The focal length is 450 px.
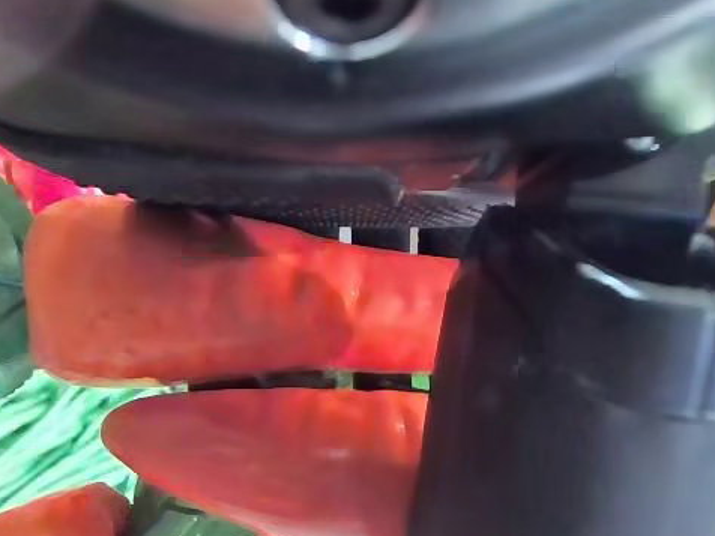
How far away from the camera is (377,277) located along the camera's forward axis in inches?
3.39

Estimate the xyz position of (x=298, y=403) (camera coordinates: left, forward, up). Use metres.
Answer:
(0.010, 0.077, -0.024)

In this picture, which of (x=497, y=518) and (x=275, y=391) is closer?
(x=497, y=518)

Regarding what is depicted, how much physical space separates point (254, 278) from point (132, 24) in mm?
45

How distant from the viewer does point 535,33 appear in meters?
0.043

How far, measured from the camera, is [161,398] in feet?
0.261

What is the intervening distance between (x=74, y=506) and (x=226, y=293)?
0.061 metres

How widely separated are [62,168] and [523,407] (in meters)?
0.067

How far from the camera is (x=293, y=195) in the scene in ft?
0.224

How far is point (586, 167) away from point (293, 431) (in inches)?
2.28

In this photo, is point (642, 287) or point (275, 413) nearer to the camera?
point (642, 287)

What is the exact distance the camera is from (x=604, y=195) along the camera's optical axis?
53 millimetres

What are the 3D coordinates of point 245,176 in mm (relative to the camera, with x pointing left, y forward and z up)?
(15, 62, 12)

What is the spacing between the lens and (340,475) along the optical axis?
71 millimetres

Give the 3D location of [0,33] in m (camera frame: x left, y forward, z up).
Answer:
(0.034, 0.044, 0.022)

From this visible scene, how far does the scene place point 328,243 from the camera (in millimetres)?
87

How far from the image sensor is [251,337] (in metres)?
0.078

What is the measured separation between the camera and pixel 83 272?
7.8 cm

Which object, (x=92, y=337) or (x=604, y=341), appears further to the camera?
(x=92, y=337)

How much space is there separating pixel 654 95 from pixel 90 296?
8.6 centimetres

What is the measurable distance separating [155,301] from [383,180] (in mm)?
45
